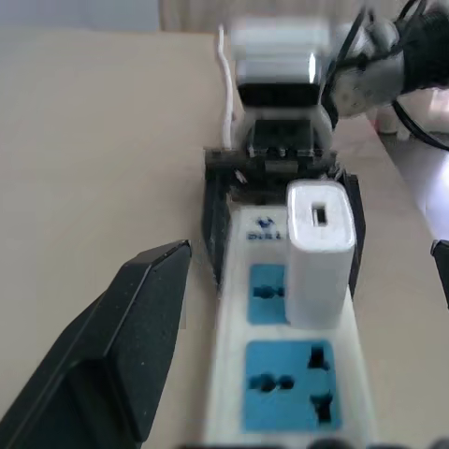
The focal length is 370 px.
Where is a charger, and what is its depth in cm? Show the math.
Position in the image: (317, 247)
Edges: (287, 254), (353, 255)
Apparent size = √((353 - 287)² + (255 - 254)²) = 66 px
Real size ≈ 2.2 cm
Depth = focal length × real size / apparent size = 370 × 2.2 / 66 = 12.3 cm
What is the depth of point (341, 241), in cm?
12.4
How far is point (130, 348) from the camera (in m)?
0.065
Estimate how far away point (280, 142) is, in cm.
21.8
